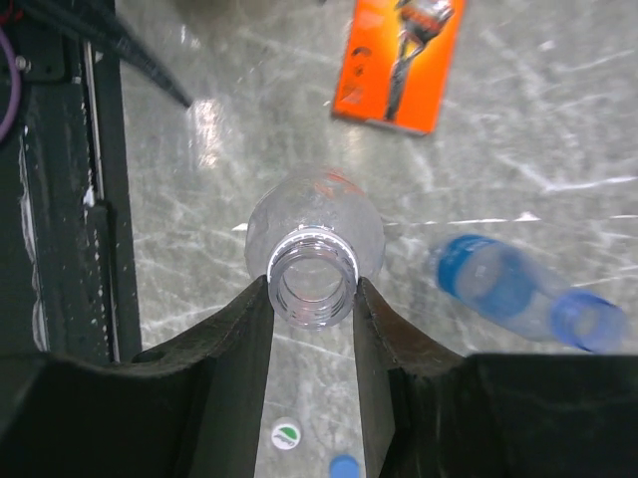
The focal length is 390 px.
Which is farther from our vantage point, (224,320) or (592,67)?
(592,67)

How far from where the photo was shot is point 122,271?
41.2 cm

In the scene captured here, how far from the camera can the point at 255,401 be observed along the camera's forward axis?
0.11 metres

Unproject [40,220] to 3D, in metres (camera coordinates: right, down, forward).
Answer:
(-0.290, -0.016, 0.394)

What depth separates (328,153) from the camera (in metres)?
0.40

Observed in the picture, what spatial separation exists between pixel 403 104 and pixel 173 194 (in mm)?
246

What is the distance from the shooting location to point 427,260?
1.371 ft

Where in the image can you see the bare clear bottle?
(314,220)

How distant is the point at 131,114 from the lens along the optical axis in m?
0.39

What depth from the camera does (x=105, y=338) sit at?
0.41 meters

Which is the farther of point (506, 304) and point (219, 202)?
point (219, 202)

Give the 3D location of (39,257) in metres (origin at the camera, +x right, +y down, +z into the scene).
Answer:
(-0.294, 0.021, 0.397)

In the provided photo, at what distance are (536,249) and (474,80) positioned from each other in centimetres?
19.2

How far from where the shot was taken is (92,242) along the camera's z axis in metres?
0.40

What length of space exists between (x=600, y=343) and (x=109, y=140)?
437 millimetres

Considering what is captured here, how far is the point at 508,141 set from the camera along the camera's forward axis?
40.8cm

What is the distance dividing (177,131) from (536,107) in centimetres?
37.0

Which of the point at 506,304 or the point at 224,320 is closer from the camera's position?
the point at 224,320
